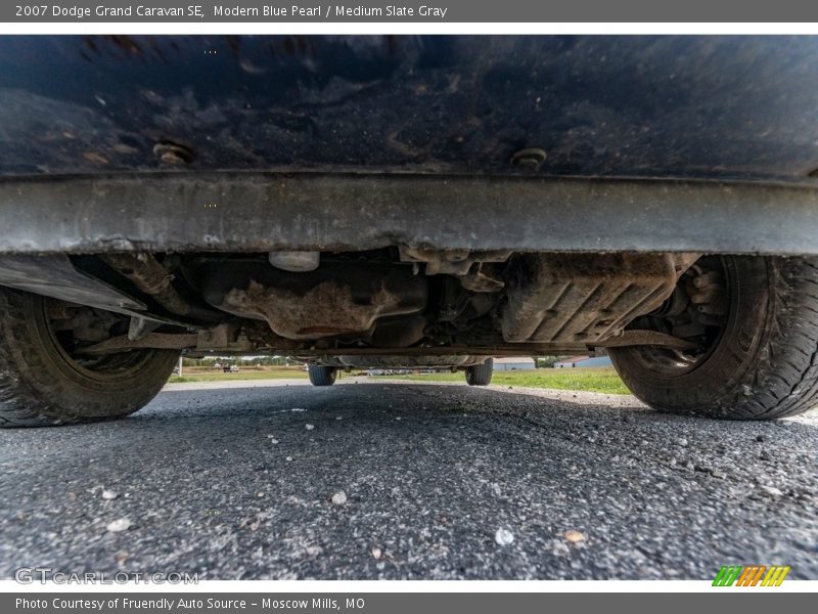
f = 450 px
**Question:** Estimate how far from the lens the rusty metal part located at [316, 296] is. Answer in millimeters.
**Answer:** 951

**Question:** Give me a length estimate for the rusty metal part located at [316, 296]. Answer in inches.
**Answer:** 19

